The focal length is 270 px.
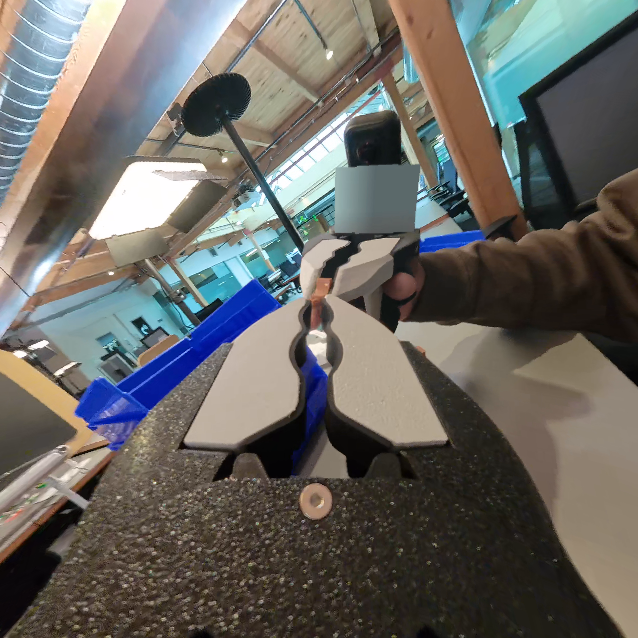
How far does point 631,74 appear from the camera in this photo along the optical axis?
1.627 ft

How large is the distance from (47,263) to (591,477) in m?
4.663

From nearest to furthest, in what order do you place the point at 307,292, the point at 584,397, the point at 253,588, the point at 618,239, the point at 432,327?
1. the point at 253,588
2. the point at 307,292
3. the point at 584,397
4. the point at 618,239
5. the point at 432,327

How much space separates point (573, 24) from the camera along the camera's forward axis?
2.200 m

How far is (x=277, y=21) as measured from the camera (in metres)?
3.237

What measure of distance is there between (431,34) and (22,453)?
1.940 meters

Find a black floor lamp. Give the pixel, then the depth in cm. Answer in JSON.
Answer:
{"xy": [220, 106], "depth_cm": 139.7}

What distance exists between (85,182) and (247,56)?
2.583 m

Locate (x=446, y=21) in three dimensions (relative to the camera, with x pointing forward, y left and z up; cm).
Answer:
(117.9, -56.3, 130.9)

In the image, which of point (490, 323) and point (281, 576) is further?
point (490, 323)

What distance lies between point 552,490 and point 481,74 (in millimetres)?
5598

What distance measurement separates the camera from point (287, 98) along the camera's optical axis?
473.5 centimetres

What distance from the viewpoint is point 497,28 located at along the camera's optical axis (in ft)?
11.079

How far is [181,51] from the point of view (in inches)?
67.75

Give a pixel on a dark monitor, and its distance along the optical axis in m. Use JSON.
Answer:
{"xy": [587, 138], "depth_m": 0.572}

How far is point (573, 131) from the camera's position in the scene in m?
0.579

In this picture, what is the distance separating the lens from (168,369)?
511mm

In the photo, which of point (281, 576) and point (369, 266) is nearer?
point (281, 576)

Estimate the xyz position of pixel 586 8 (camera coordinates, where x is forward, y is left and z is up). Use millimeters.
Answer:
(2042, -2045, 2372)
